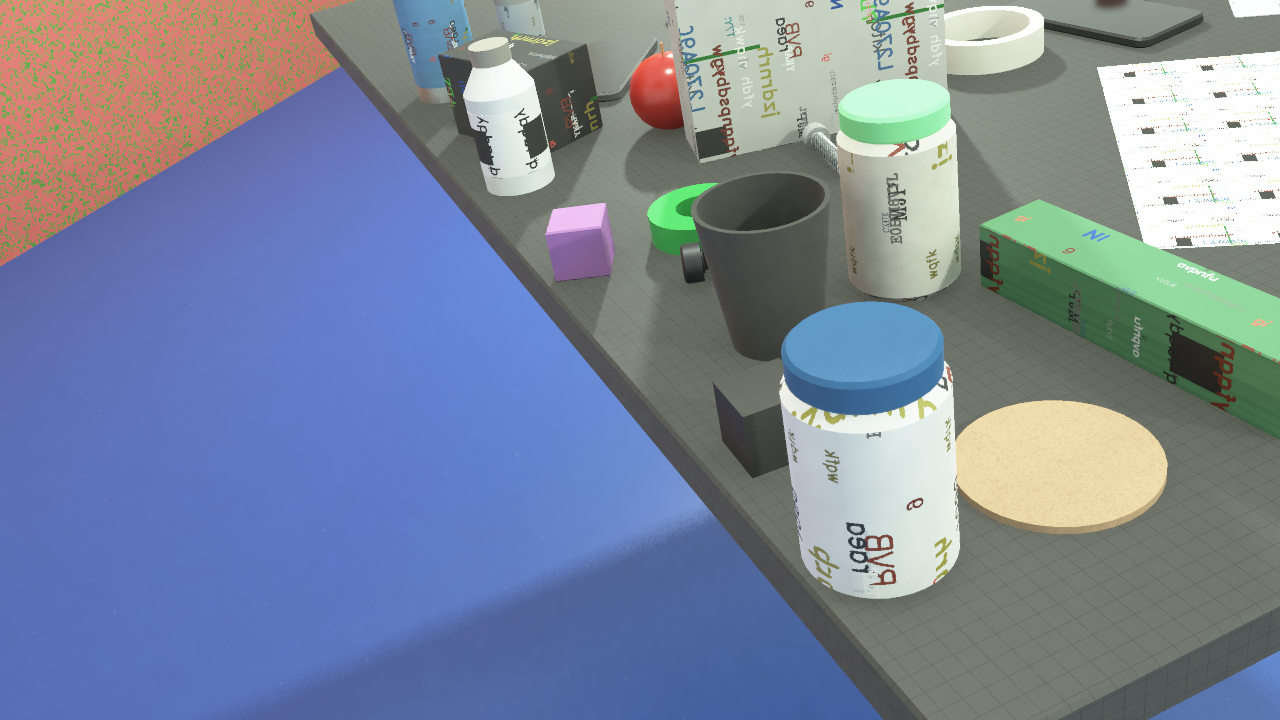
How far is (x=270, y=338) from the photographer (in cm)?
228.2

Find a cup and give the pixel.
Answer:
(765,261)

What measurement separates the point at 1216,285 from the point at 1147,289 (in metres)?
0.03

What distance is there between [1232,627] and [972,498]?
0.386ft

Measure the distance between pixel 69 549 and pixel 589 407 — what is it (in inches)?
31.55

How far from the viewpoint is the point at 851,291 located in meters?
0.72

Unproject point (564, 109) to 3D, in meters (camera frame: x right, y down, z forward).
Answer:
(-0.061, -0.202, 0.988)

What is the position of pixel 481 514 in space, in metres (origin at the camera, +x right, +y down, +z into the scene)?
(-0.223, 0.217, 1.718)

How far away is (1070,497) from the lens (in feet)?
1.75

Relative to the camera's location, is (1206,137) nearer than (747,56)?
Yes

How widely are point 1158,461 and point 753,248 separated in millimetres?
217

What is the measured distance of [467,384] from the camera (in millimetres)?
2021

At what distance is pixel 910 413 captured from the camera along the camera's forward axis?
457mm

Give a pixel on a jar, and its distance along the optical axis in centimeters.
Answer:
(899, 189), 66.0 centimeters

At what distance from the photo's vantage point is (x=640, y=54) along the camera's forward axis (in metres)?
1.14

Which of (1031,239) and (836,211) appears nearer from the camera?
(1031,239)

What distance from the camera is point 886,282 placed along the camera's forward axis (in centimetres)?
69.3

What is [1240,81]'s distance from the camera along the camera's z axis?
2.884 feet

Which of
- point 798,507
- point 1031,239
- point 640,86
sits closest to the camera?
point 798,507
